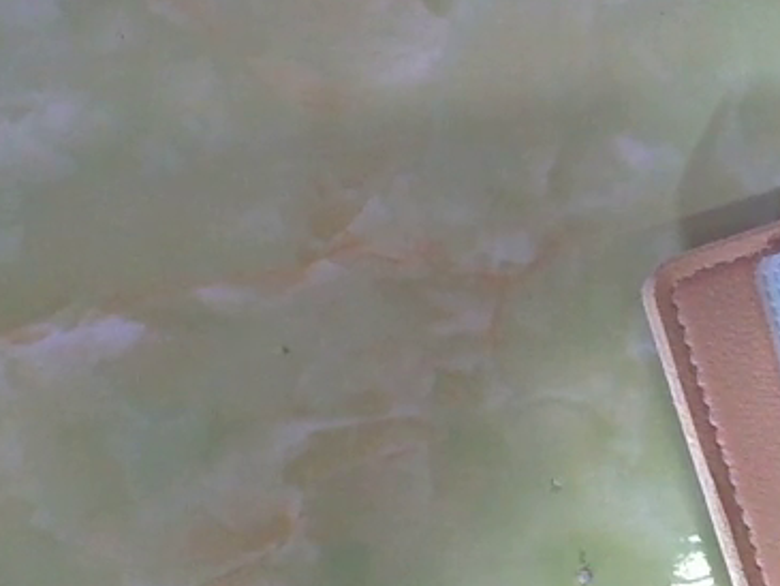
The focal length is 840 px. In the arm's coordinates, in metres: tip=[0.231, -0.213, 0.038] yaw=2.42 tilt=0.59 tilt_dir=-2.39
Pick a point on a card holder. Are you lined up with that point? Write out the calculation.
Card holder: pixel (727, 302)
Going straight down, the gripper lands at: (361, 406)
Error right in the image ≈ 0.053 m
Error up in the image ≈ 0.015 m
Image right, in the arm's axes = (cos(yaw), sin(yaw)) = (cos(2.42), sin(2.42)) = (-0.751, 0.661)
Image up, in the arm's axes = (-sin(yaw), cos(yaw)) = (-0.661, -0.751)
Move = error right * image right + error up * image up = 0.053 * (-0.751, 0.661) + 0.015 * (-0.661, -0.751) = (-0.050, 0.024) m
Target = tip + move = (0.231, -0.213) + (-0.050, 0.024) = (0.181, -0.189) m
Length of the move = sqrt((-0.050)^2 + 0.024^2) = 0.055 m
Lined up (within 0.02 m)? 0.055 >= 0.02, so no
